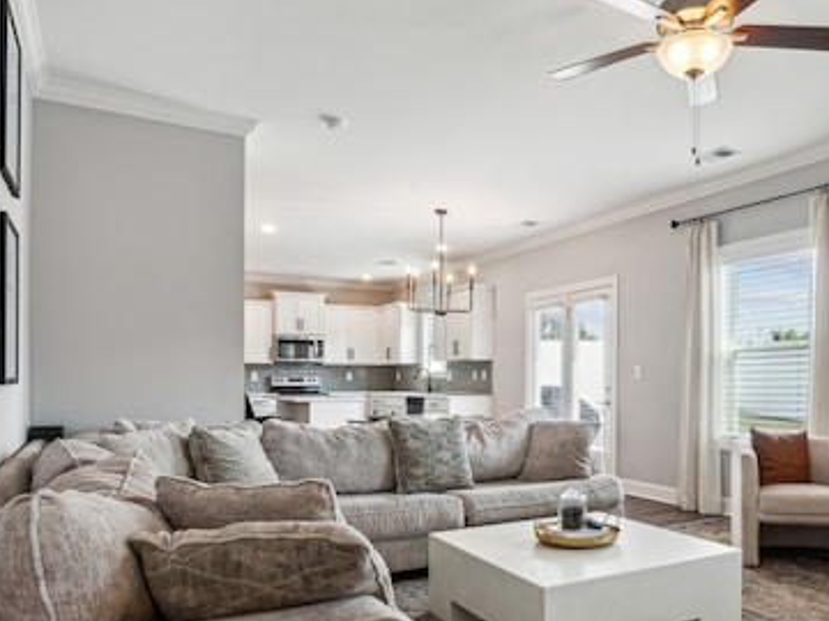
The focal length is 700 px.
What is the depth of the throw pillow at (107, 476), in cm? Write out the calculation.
Endpoints: (45, 484), (155, 499)
Real size ≈ 31.0 cm
Size in the image = √((155 - 45)² + (499 - 484)²) = 111 px
Distance = focal length × real size / size in the image = 700 × 31.0 / 111 = 195.5 cm
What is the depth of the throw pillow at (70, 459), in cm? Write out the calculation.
Endpoints: (30, 490), (112, 452)
Real size ≈ 28.8 cm
Size in the image = √((112 - 30)² + (490 - 452)²) = 90 px
Distance = focal length × real size / size in the image = 700 × 28.8 / 90 = 224.0 cm
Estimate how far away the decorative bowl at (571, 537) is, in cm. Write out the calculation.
Endpoints: (533, 530), (618, 537)
Real size ≈ 35.7 cm
Size in the image = √((618 - 533)² + (537 - 530)²) = 85 px
Distance = focal length × real size / size in the image = 700 × 35.7 / 85 = 294.0 cm
